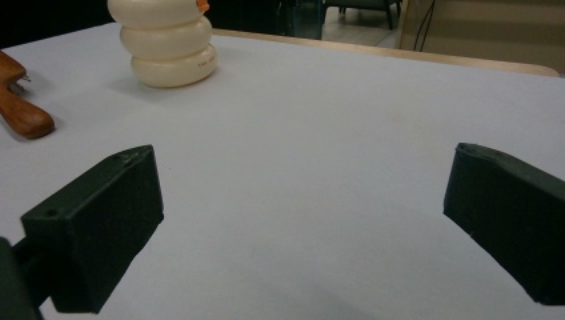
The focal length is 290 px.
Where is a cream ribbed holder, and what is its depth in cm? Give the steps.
Location: (165, 34)
Opposite edges: (123, 44), (208, 44)
Span in the image = 208 - 123 = 85 px
Actual span ~ 9.1 cm
Distance from the camera = focal length * actual span / span in the image = 290 * 9.1 / 85 = 31.0 cm
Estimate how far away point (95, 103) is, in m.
0.315
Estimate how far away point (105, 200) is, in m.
0.065
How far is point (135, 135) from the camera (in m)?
0.260
